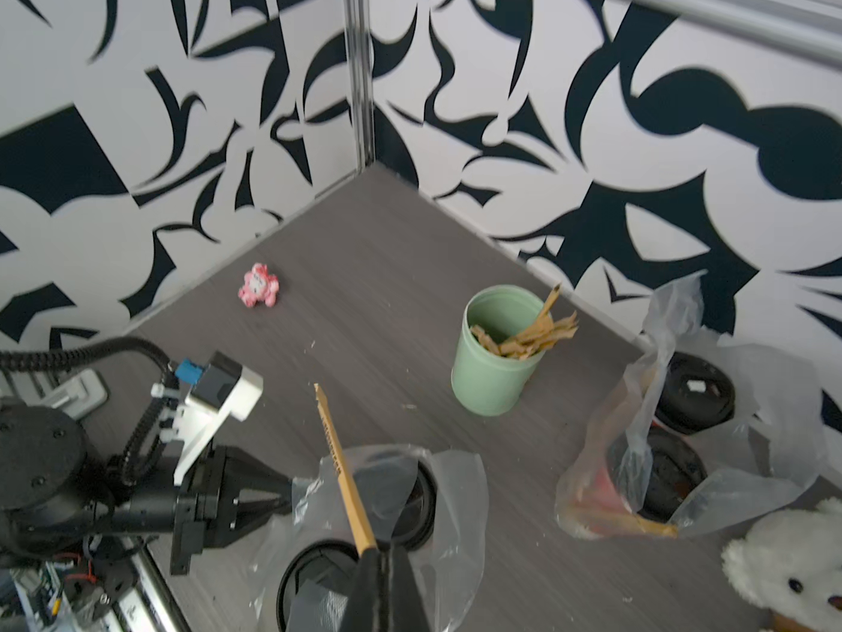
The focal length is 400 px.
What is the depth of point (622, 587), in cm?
48.7
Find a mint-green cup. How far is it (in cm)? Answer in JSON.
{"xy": [487, 379], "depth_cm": 51.0}
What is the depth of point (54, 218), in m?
0.578
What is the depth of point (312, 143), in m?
0.819
